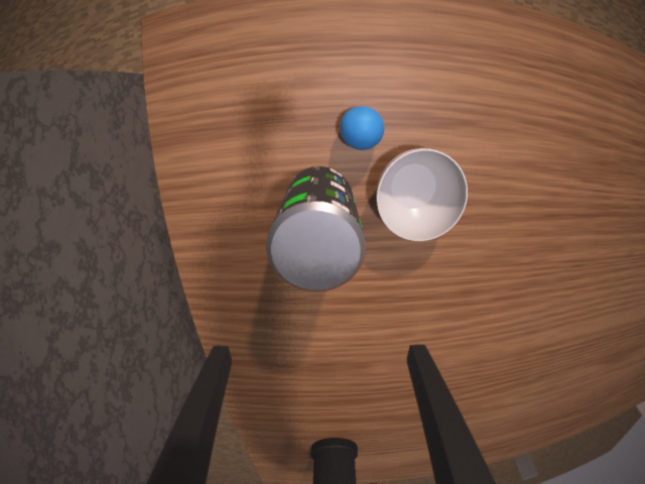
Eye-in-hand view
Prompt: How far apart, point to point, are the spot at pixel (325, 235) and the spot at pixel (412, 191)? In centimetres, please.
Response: 15 centimetres

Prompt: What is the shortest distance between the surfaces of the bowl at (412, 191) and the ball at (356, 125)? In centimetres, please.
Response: 2 centimetres

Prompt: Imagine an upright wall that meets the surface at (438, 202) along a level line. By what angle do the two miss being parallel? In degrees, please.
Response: 46 degrees

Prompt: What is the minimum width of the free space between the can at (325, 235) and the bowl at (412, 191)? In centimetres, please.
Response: 2 centimetres

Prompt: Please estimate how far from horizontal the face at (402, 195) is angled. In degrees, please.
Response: 0 degrees

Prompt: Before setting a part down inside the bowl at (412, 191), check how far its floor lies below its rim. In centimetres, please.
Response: 4 centimetres

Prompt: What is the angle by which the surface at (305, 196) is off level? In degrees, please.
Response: 90 degrees

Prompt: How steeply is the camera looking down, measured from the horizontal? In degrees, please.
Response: 65 degrees

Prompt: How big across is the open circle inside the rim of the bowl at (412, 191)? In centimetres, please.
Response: 8 centimetres

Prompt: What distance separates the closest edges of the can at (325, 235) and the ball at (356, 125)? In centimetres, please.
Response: 3 centimetres

